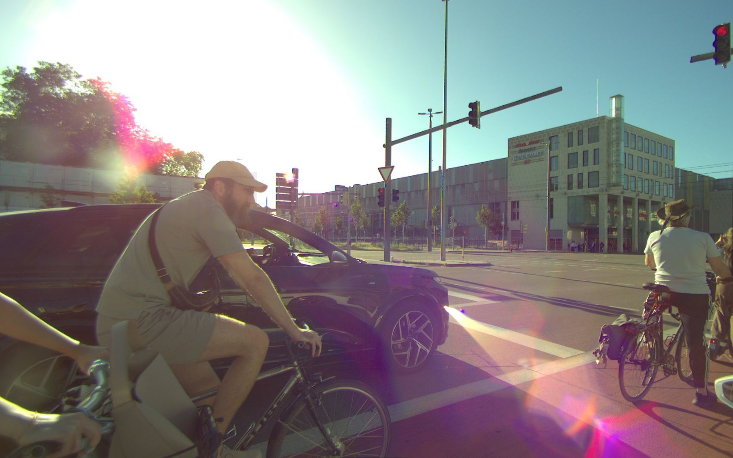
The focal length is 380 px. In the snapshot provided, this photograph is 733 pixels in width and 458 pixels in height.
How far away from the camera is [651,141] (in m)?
69.8

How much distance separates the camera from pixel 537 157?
68.9m

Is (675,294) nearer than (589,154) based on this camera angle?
Yes

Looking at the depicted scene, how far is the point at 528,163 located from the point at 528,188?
458cm

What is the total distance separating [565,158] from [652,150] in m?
19.5

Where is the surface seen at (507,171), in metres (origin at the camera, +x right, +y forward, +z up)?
(27.13, 73.89, 11.47)

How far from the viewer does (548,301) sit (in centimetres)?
813

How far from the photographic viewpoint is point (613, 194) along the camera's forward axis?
6538 centimetres

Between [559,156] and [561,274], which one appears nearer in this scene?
[561,274]

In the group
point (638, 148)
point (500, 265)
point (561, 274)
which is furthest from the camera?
point (638, 148)

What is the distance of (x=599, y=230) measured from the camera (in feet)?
197

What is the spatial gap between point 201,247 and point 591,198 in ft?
243

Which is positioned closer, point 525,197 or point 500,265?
point 500,265

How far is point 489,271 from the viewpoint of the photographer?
13.9 m

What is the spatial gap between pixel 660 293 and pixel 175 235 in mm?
4075

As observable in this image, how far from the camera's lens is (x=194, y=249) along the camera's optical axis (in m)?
1.64

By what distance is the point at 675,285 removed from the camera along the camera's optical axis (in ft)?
11.3

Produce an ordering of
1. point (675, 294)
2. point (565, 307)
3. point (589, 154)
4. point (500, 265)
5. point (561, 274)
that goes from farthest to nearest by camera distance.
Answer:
point (589, 154)
point (500, 265)
point (561, 274)
point (565, 307)
point (675, 294)

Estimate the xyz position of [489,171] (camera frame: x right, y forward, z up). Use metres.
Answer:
(24.75, 77.54, 11.97)

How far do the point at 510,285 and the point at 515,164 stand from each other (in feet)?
223

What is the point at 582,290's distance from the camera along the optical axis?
9729 mm

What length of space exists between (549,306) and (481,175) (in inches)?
2968

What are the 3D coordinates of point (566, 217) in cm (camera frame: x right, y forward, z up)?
(3386, 6451, 234)
